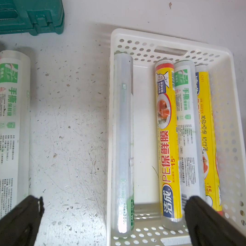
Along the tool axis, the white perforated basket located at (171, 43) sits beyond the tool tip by 0.253 metres.
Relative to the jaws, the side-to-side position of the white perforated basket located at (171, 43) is 0.110 metres to the right.
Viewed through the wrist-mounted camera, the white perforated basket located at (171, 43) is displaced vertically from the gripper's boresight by 0.073 metres up.
